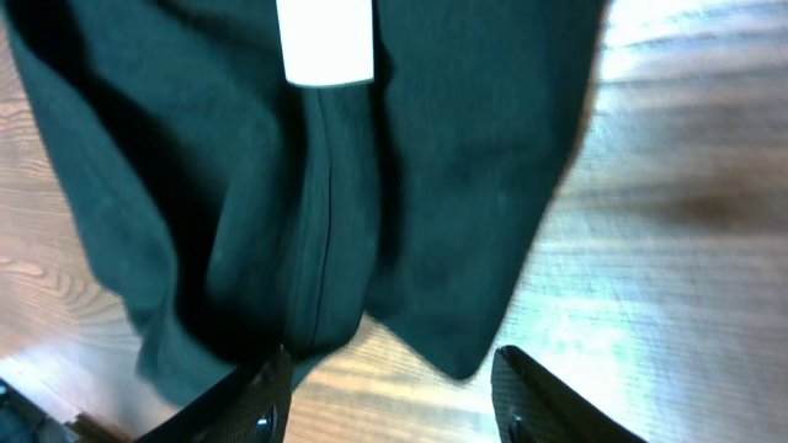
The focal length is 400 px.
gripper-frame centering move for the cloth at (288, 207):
left 32 mm, up 23 mm
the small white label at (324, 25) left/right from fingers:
left 18 mm
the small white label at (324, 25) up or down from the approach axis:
up
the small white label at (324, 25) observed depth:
106 mm
